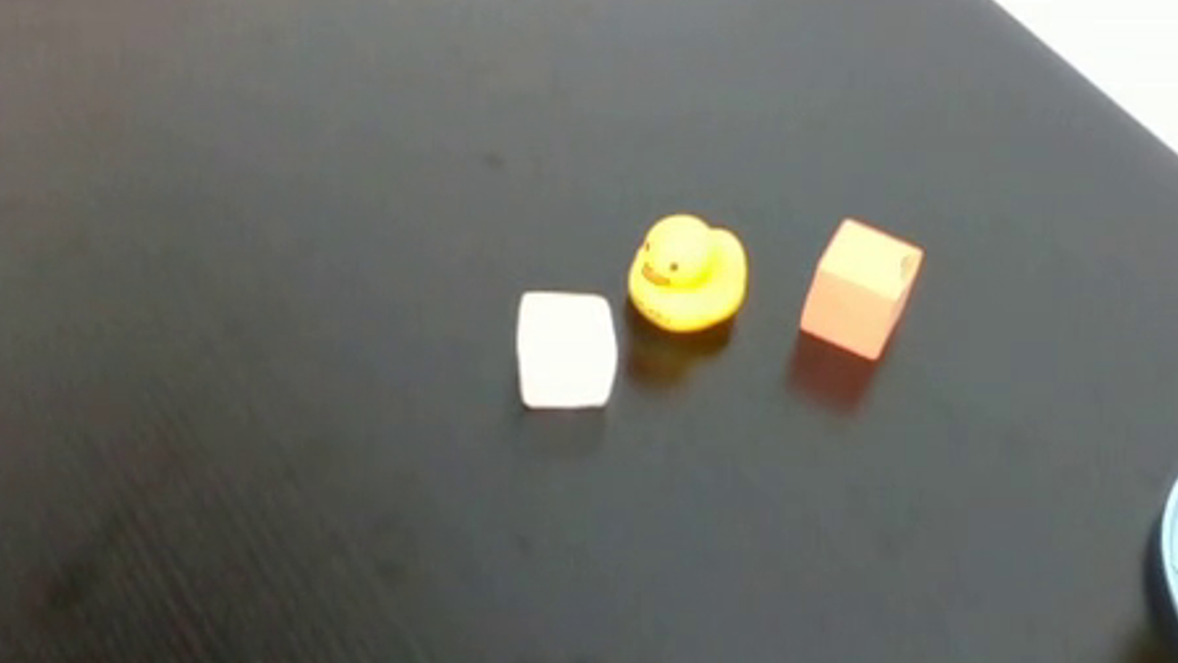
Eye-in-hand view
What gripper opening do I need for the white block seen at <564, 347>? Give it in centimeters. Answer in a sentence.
The span of the white block seen at <564, 347> from edge to edge is 3.8 centimeters.
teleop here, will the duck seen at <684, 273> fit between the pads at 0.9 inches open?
No
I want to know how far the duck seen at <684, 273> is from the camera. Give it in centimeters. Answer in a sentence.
The z-distance from the camera to the duck seen at <684, 273> is 61.3 centimeters.
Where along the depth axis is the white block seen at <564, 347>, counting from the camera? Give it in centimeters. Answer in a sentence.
The range from the camera to the white block seen at <564, 347> is 58.8 centimeters.
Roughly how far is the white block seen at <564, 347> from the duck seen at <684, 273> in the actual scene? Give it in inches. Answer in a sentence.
Measured point to point, the white block seen at <564, 347> and the duck seen at <684, 273> are 2.3 inches apart.
